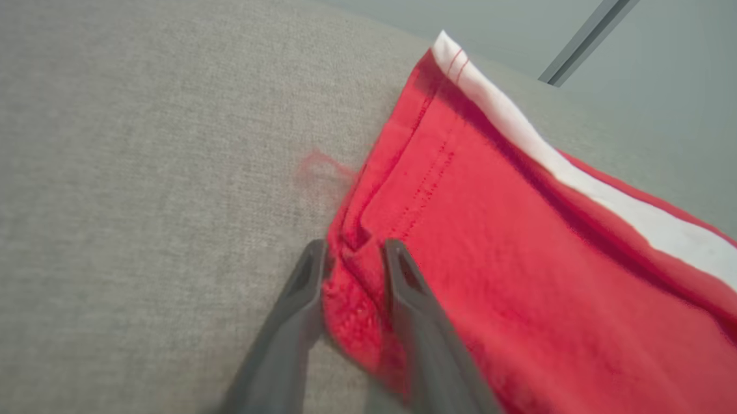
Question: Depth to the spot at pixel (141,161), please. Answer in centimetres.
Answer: 9.6 cm

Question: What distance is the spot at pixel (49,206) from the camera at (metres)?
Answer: 0.079 m

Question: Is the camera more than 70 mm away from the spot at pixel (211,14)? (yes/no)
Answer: Yes

